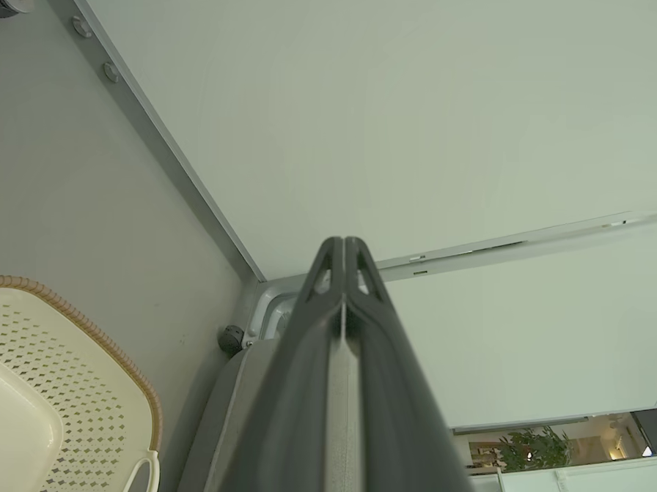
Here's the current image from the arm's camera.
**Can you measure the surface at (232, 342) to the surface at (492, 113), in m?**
0.705

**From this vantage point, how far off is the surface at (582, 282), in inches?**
34.8

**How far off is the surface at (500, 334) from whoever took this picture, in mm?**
1037

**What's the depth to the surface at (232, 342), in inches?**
32.0

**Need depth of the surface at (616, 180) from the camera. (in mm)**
696

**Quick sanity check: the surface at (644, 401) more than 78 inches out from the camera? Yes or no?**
no

